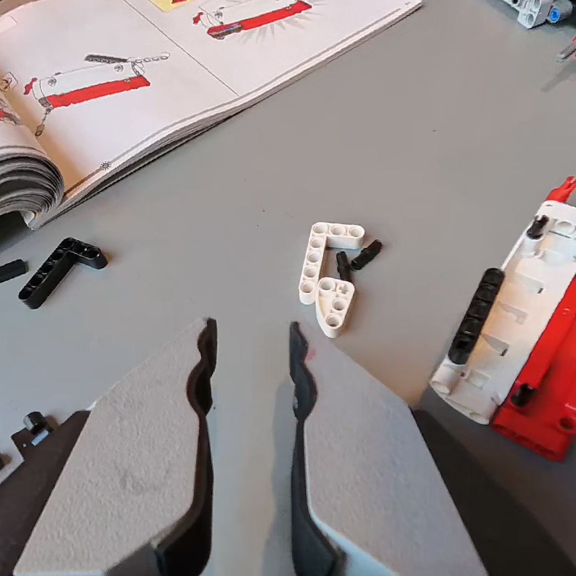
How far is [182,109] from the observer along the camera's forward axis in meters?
0.268

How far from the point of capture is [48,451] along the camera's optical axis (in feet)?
0.250

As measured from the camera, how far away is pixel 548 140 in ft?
0.796

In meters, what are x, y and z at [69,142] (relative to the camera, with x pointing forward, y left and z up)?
(0.256, 0.123, 0.076)

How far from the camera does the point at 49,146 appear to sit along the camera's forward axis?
255 millimetres

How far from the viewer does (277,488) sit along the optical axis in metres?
0.150

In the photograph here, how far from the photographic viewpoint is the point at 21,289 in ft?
0.653

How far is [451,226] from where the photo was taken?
215 millimetres

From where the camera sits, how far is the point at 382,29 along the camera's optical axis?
30.8cm

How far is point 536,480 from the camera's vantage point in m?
0.148
